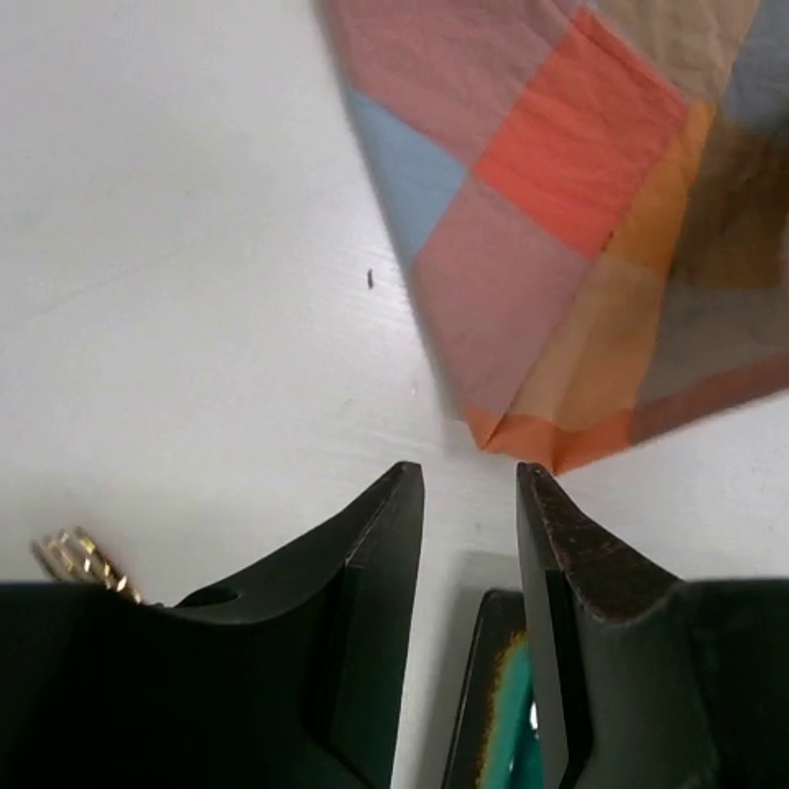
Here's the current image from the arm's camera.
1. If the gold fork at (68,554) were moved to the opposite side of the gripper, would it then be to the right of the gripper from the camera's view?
Yes.
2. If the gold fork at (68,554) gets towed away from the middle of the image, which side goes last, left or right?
Right.
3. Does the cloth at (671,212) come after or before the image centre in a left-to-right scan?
After.
